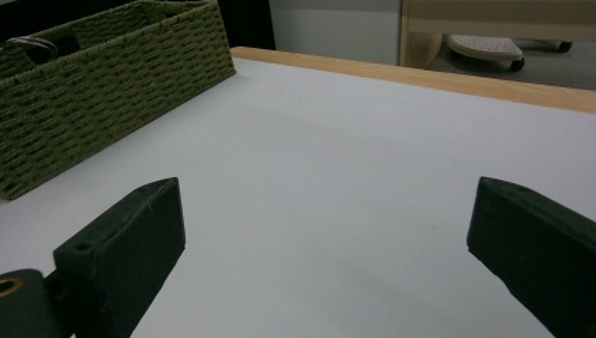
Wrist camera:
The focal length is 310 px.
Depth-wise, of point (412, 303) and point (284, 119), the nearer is point (412, 303).
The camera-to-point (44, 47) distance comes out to 522 millimeters.
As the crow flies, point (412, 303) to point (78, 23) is 686 millimeters.
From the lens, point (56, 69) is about 355 millimeters away.
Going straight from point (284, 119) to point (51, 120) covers 282 millimeters.
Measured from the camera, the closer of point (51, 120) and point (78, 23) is point (51, 120).
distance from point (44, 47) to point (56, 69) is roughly 246 millimeters
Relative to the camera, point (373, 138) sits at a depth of 345 millimeters.
